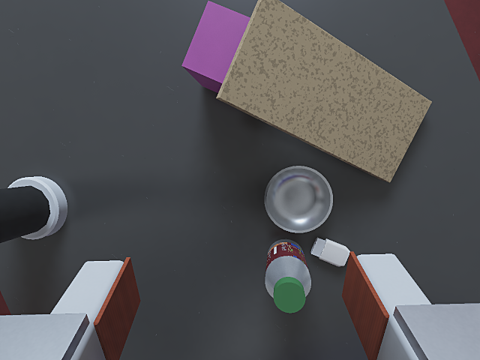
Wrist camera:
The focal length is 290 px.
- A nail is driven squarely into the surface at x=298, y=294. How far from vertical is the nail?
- 0 deg
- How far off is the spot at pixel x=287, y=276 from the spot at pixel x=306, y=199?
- 11.9 centimetres
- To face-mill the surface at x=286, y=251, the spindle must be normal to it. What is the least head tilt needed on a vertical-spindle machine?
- 90 deg
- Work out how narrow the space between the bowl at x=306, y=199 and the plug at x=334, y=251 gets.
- 1.9 centimetres
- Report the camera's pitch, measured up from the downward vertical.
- 8 deg
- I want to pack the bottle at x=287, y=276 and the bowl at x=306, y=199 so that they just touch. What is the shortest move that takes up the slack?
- 1.5 centimetres
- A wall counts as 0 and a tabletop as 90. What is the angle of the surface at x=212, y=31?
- 90 deg
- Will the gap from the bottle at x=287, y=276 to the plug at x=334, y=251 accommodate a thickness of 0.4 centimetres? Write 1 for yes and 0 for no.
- 1
